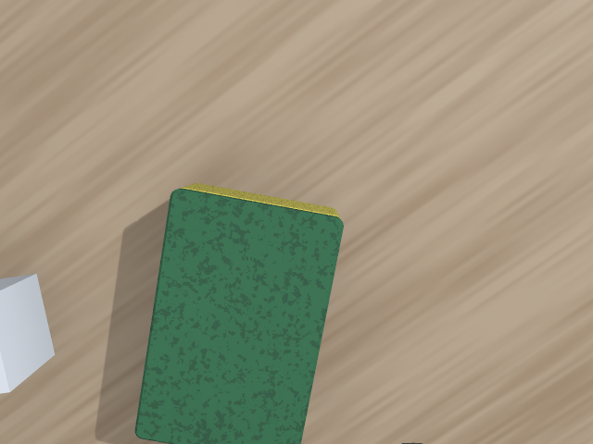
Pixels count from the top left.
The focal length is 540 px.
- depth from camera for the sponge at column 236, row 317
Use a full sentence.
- The photo places the sponge at column 236, row 317 at a depth of 7.5 in.
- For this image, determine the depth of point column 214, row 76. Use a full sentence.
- In this image, the depth of point column 214, row 76 is roughly 8.4 in.
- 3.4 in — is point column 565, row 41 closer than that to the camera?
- No.
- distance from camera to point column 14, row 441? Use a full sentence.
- Point column 14, row 441 is at a depth of 9.3 in.
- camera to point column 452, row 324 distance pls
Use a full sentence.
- Relative to the camera, point column 452, row 324 sits at a depth of 8.9 in.
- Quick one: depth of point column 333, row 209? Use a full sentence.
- The distance from the camera to point column 333, row 209 comes out to 8.4 in.
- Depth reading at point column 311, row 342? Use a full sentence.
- Looking through the camera, point column 311, row 342 is about 7.6 in away.
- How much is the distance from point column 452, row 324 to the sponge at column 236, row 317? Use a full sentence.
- Measured in 3D, the distance from point column 452, row 324 to the sponge at column 236, row 317 is 3.7 in.
